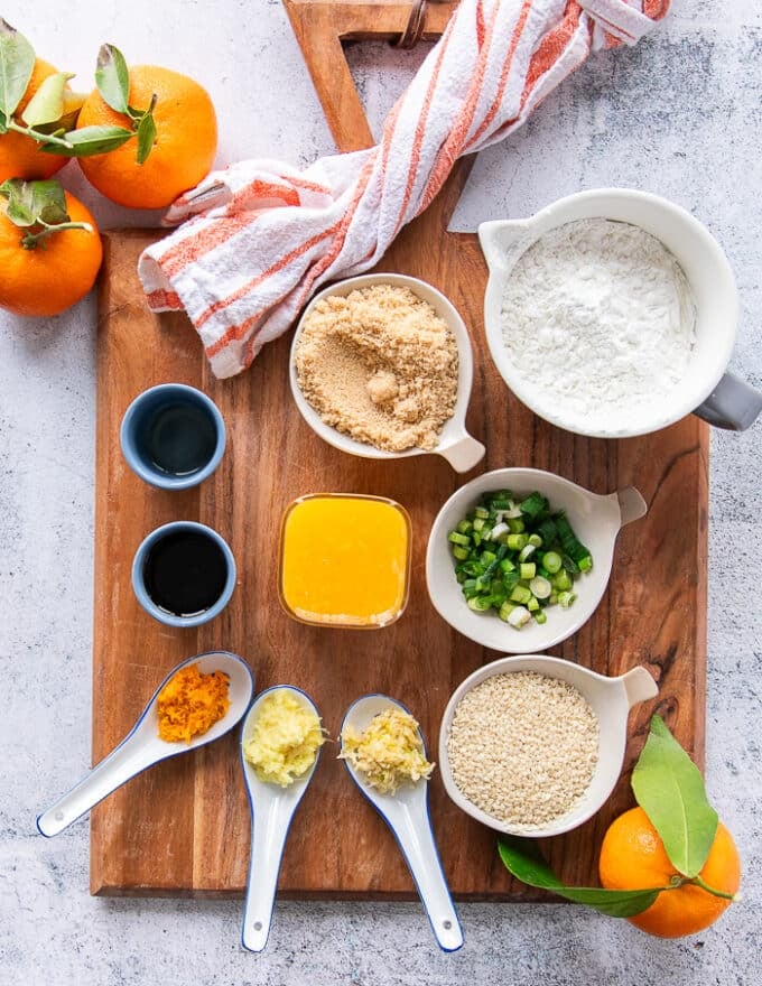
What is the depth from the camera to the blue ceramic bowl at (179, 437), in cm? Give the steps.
Edge pixels: (172, 383), (172, 490)
Physical size parallel to the image plane ≈ 5.7 cm
Size in the image = 490 − 383 = 107 px
Focal length ≈ 1090 px
Distance = focal length × physical size ÷ size in the image = 1090 × 5.7 ÷ 107 = 58.1 cm
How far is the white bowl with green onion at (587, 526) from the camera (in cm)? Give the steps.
Edge pixels: (435, 518), (642, 518)
Physical size parallel to the image plane ≈ 11.1 cm
Size in the image = 642 − 435 = 207 px
Distance = focal length × physical size ÷ size in the image = 1090 × 11.1 ÷ 207 = 58.4 cm
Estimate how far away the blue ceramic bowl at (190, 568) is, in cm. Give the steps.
Edge pixels: (183, 521), (183, 628)
Physical size parallel to the image plane ≈ 5.6 cm
Size in the image = 628 − 521 = 107 px
Distance = focal length × physical size ÷ size in the image = 1090 × 5.6 ÷ 107 = 57.0 cm
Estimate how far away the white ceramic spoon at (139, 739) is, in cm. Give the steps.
Edge pixels: (50, 837), (234, 655)
Physical size parallel to the image plane ≈ 14.0 cm
Size in the image = √((234 − 50)² + (837 − 655)²) = 259 px
Distance = focal length × physical size ÷ size in the image = 1090 × 14.0 ÷ 259 = 58.9 cm
